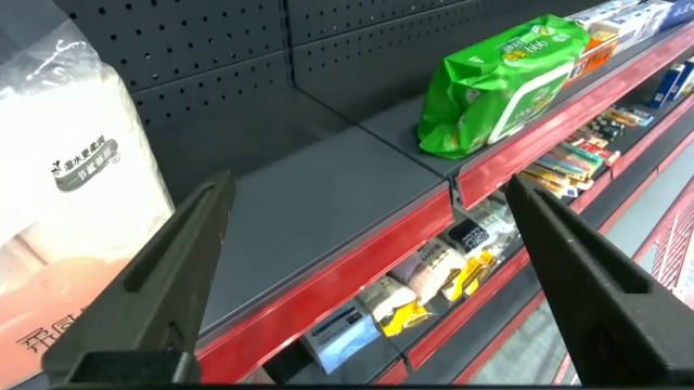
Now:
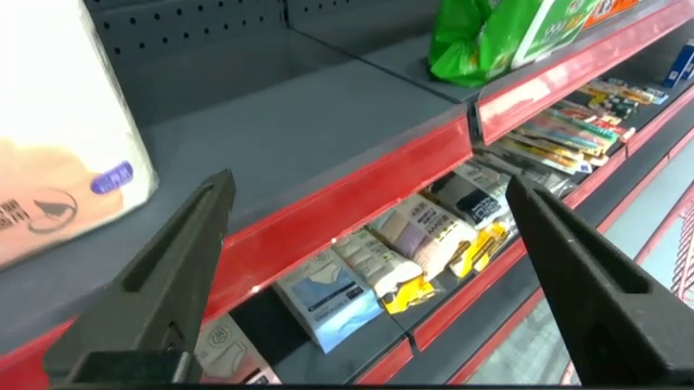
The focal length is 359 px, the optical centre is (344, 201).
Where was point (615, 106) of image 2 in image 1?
[602, 128]
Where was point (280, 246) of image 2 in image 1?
[294, 316]
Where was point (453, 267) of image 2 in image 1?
[445, 291]
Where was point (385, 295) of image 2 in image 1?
[382, 319]
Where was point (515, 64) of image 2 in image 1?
[491, 141]
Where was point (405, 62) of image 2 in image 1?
[398, 130]
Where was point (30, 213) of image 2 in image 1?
hidden
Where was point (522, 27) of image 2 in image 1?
[494, 117]
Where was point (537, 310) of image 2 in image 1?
[528, 322]
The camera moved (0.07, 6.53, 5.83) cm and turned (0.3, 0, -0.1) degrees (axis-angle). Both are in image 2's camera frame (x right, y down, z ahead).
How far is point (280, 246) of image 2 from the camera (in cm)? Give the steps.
In image 1: (294, 316)
Lens distortion: small
Corrected for the turn = (294, 316) rotated by (-0.3, 0, 0.1) degrees = (294, 318)
Shift in y = 318 - 246 = 72 px
Pixels from centre = 318 - 201 = 117 px
Depth = (focal length * move down - pixels from centre * move ahead) / shift = (359 * 6.53 - 117 * 5.83) / 72 = (2344.27 - 682.11) / 72 = 1662.16 / 72 = 23.1 cm
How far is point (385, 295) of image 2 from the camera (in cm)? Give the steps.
In image 1: (382, 319)
Lens distortion: small
Corrected for the turn = (382, 319) rotated by (-0.3, 0, 0.1) degrees = (382, 321)
Shift in y = 321 - 295 = 26 px
Pixels from centre = 321 - 201 = 120 px
Depth = (focal length * move down - pixels from centre * move ahead) / shift = (359 * 6.53 - 120 * 5.83) / 26 = (2344.27 - 699.6) / 26 = 1644.67 / 26 = 63.3 cm
